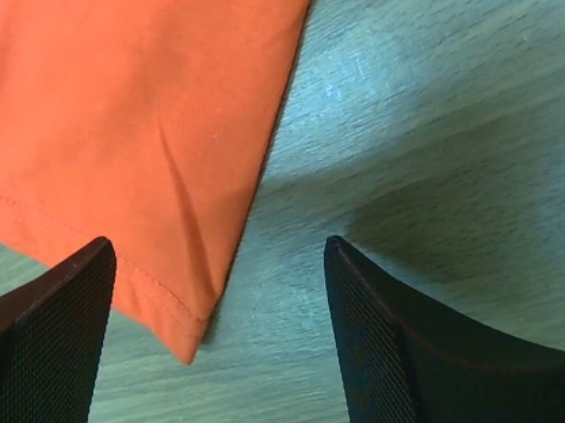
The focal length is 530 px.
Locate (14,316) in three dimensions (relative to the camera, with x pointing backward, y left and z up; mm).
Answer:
(-89, 46, -18)

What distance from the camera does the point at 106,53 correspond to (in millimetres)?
177

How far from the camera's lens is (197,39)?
161mm

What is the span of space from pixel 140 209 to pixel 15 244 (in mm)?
76

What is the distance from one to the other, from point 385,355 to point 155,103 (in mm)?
118

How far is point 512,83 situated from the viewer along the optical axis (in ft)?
0.428

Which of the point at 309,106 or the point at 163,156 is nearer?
the point at 309,106

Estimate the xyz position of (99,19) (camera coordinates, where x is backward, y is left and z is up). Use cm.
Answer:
(-17.4, 6.3, 6.6)

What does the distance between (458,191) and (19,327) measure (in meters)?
0.109

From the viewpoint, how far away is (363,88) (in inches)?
5.73

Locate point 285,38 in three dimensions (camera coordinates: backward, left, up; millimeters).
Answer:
(-149, -1, 49)

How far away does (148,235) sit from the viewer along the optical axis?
0.191 meters

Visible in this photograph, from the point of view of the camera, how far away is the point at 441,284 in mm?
152

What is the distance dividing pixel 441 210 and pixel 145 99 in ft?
0.330

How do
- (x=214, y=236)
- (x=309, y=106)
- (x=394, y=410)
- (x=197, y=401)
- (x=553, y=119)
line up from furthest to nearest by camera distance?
(x=197, y=401) > (x=214, y=236) > (x=309, y=106) > (x=553, y=119) > (x=394, y=410)

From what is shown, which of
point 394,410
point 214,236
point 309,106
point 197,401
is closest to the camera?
point 394,410

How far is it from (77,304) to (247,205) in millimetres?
69

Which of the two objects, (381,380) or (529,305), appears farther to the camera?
(529,305)

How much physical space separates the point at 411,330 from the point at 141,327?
0.145 meters

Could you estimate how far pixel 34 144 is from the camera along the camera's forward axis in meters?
0.204

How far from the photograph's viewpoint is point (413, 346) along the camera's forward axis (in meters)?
0.079

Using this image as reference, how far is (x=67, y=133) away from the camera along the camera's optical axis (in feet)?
0.639

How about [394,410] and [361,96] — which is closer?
[394,410]
